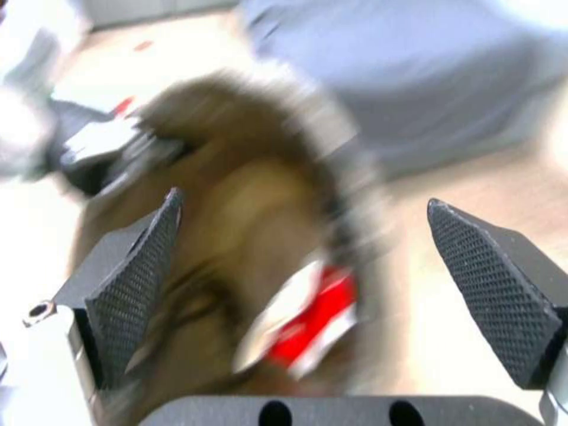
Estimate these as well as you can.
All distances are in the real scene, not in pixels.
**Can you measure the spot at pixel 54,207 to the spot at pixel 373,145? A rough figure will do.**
946 millimeters

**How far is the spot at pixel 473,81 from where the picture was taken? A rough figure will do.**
650 millimeters

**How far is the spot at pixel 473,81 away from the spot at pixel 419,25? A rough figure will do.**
162 millimeters

